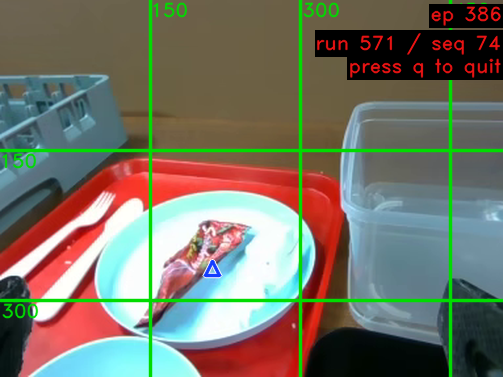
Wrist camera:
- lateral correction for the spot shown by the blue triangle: left
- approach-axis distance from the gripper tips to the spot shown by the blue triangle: 21 centimeters
